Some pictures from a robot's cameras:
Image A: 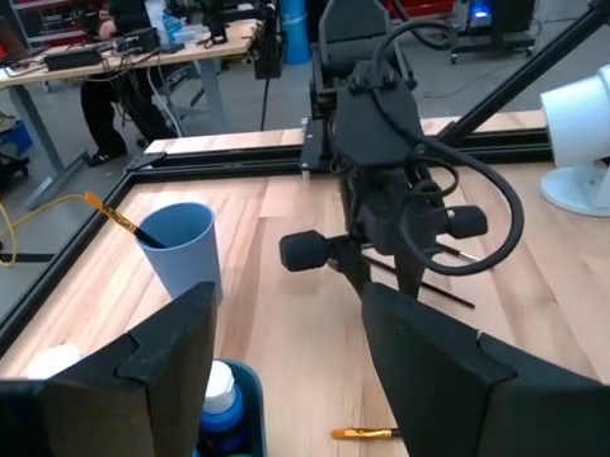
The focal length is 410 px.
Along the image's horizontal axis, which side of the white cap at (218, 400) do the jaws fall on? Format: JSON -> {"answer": "right"}
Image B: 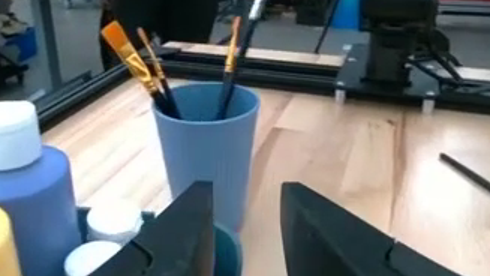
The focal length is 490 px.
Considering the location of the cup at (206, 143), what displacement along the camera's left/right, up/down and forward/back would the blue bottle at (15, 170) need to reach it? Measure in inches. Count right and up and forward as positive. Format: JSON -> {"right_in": 3.2, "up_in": 0.2, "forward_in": 5.7}
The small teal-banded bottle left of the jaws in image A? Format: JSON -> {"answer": true}
